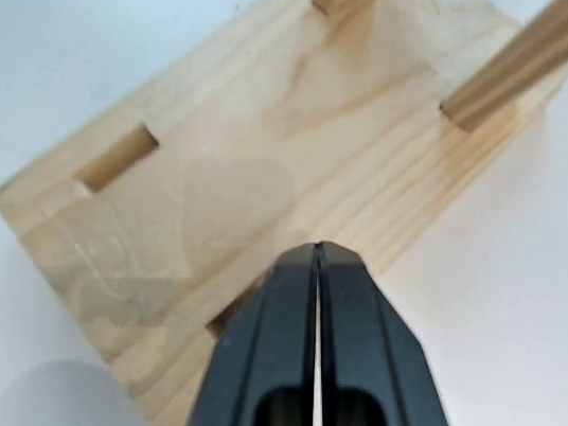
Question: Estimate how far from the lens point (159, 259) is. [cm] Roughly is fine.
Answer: 11 cm

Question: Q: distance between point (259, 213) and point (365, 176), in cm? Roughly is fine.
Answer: 4 cm

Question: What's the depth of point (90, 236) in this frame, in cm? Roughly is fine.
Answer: 11 cm

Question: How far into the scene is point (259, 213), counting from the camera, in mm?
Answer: 116 mm

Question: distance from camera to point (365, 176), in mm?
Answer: 124 mm

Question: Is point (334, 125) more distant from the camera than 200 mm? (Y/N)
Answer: N

